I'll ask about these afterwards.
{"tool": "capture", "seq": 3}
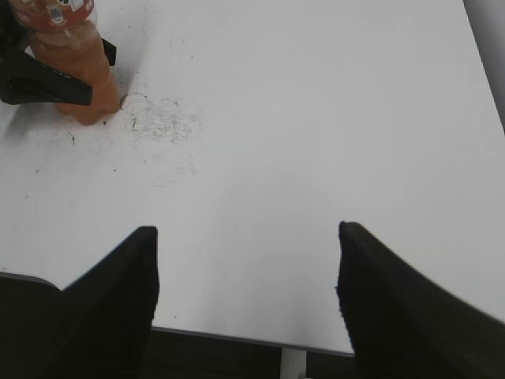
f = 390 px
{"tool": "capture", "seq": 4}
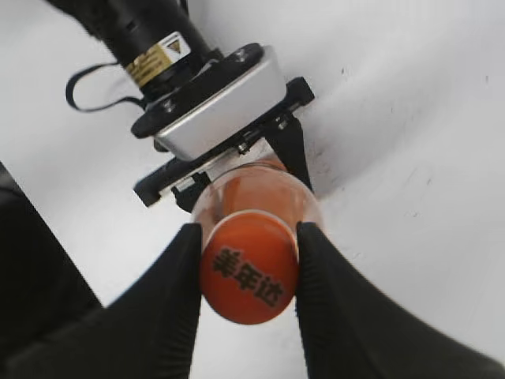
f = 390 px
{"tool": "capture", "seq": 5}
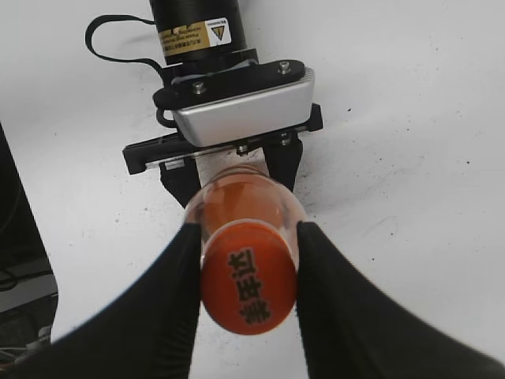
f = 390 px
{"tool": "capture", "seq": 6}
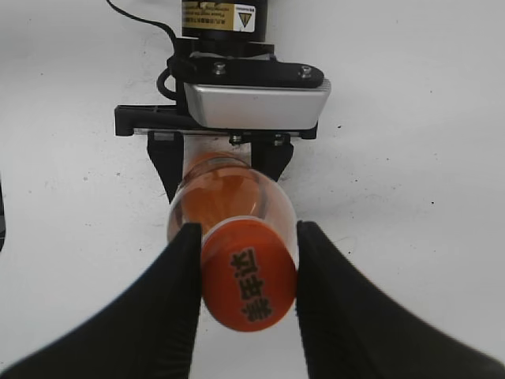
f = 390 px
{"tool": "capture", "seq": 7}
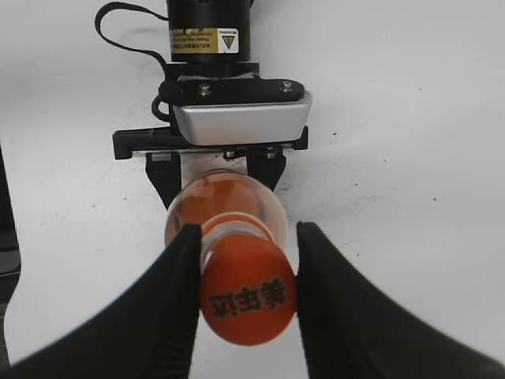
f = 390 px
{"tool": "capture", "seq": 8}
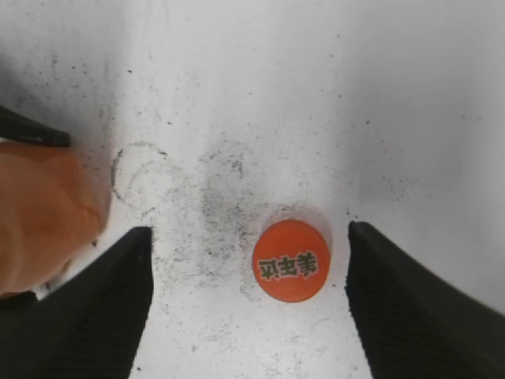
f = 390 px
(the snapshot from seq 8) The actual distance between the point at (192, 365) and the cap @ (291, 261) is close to 6.8 centimeters.
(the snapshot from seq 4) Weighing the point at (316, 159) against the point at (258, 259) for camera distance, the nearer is the point at (258, 259).
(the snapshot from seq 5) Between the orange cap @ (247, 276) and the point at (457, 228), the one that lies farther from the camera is the point at (457, 228).
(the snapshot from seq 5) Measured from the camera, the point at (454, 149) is 34.1 centimeters away.
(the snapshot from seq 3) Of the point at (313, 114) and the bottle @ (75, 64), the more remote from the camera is the point at (313, 114).
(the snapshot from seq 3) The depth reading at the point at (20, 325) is 7.0 centimeters.
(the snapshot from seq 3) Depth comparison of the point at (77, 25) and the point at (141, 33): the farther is the point at (141, 33).
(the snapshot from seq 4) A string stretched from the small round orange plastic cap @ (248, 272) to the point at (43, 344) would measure 44.1 centimeters.
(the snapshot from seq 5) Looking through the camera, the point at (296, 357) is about 34.6 centimeters away.
